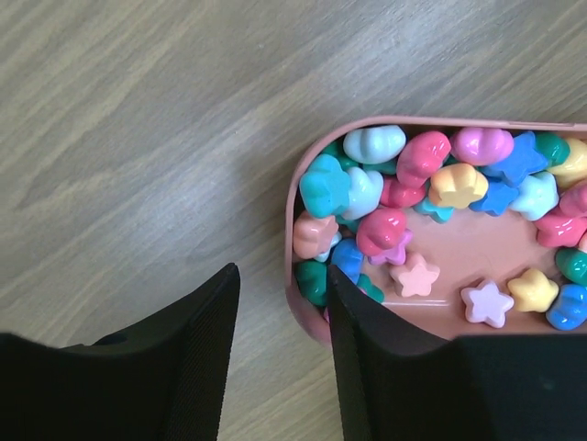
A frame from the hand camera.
What's the spacing between the jaw tips and the pink tray at pixel (500, 247)?
Answer:
12.3 centimeters.
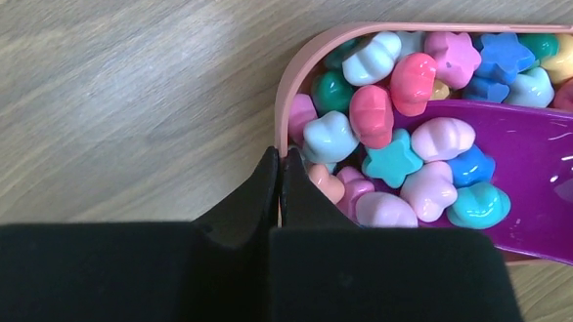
What's the spacing between the jaw tips and the pink tray at pixel (322, 44)?
Answer:
4.5 centimeters.
